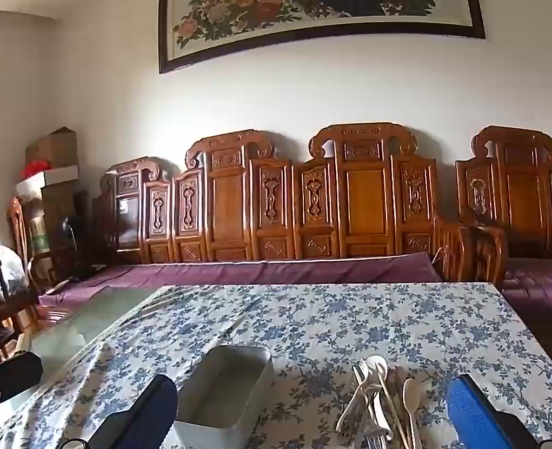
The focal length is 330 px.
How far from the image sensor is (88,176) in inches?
82.96

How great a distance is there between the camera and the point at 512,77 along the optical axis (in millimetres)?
1278

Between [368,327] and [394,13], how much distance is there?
1555 mm

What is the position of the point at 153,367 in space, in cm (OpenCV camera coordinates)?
(-26.4, 28.5, 61.6)

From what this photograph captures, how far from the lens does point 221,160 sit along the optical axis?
5.784ft

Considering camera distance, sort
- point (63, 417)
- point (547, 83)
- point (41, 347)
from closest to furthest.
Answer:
1. point (63, 417)
2. point (41, 347)
3. point (547, 83)

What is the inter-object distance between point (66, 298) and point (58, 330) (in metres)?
0.726

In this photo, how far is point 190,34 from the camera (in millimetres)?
1710

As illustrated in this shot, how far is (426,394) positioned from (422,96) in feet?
4.754

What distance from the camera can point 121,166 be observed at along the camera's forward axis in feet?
6.465

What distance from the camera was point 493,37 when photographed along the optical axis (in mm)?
1266

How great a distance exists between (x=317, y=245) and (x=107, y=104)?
170.3cm

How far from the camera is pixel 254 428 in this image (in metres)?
0.421

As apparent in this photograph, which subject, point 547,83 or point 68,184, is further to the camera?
point 68,184

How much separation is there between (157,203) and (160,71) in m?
0.821

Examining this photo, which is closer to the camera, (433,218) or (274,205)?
(433,218)

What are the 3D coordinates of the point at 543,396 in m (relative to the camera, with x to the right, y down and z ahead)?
(0.432, 0.258, 0.354)

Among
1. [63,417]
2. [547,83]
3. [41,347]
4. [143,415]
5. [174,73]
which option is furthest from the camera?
[174,73]

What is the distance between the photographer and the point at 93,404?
49.7 centimetres

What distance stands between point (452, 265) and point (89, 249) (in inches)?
81.17

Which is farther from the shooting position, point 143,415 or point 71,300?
point 71,300

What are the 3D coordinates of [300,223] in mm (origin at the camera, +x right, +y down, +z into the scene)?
(120, -7, 1627)

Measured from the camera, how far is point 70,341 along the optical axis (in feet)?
2.526
